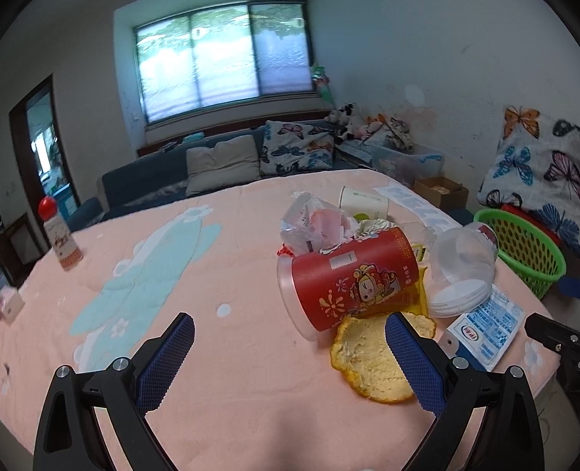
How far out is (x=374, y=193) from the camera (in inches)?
21.11

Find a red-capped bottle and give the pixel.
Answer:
(60,237)

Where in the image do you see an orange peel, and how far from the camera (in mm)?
[369,359], 187 mm

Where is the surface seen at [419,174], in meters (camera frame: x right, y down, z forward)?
(0.725, -0.354, 1.159)

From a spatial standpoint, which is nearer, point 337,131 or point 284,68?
point 337,131

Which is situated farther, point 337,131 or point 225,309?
point 337,131

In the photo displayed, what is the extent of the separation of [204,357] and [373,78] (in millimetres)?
2035

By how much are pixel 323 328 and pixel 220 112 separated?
266.8 centimetres

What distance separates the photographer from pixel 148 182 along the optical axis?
176.1cm

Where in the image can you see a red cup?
(350,278)

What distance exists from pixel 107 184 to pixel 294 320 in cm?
228.1

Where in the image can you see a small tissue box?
(8, 306)

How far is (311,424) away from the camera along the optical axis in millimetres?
150

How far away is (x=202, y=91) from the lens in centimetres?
221.6

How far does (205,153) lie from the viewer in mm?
1751

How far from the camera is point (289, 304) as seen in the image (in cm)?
18.9

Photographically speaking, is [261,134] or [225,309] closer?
[225,309]

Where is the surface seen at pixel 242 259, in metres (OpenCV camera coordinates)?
(-0.074, 0.037, 0.366)

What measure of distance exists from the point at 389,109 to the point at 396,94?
153 mm

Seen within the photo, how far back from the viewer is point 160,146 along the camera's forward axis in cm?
195.8

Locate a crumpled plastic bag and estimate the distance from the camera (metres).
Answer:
[312,224], 0.296 metres

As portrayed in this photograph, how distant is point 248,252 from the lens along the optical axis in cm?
38.1
